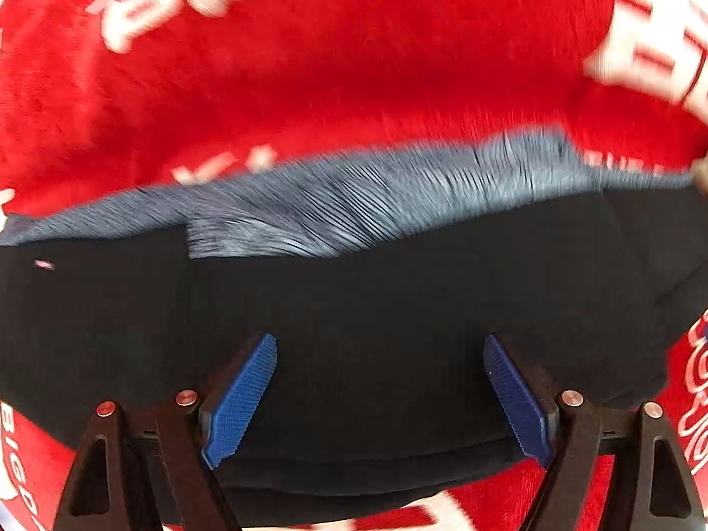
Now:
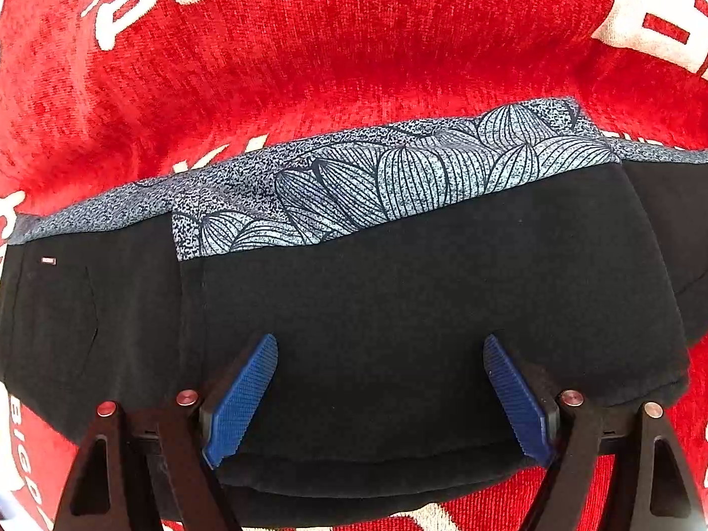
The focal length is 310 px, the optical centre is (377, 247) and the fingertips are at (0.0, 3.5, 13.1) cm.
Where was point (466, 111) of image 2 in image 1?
[463, 137]
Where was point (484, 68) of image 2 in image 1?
[483, 95]
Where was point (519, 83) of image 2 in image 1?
[514, 112]
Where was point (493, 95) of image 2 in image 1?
[489, 123]
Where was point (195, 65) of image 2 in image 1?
[205, 74]
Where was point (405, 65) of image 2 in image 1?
[410, 88]
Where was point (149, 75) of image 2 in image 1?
[158, 81]
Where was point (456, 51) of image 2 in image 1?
[459, 79]
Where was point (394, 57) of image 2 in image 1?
[400, 79]
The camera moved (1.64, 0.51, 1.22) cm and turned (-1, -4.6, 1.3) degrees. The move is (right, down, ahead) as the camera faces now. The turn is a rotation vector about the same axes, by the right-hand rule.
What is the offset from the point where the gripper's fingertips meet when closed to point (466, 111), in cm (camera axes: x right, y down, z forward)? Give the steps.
In image 1: (463, 137)
Lens distortion: noticeable, but triangulation still works here
With the camera's turn undone = (463, 137) rotated by (1, 4.6, -1.3) degrees = (488, 126)
Shift in x = 488 - 466 = 22 px
Pixels from centre = 488 - 377 = 111 px
Depth = (focal length · move right - pixels from centre · move ahead) / shift = (310 · 1.64 - 111 · 1.22) / 22 = (508.4 - 135.42) / 22 = 372.98 / 22 = 17.0 cm
Right of the camera ≈ 5.4 cm
Down from the camera ≈ -8.3 cm
Offset = (right, down, depth) - fingertips = (5.4, -8.3, 17.0) - (0.0, 3.5, 13.1) = (5.4, -11.8, 3.9) cm
Would the fingertips close on that exact spot? no
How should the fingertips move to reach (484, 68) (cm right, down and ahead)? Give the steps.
In image 1: (483, 95)
Lens distortion: too large to triangulate
Depth ≈ 17.1 cm
Right of the camera ≈ 7.1 cm
Down from the camera ≈ -11.9 cm
Offset = (right, down, depth) - fingertips = (7.1, -11.9, 17.1) - (0.0, 3.5, 13.1) = (7.1, -15.4, 4.0) cm
Would the fingertips close on that exact spot? no
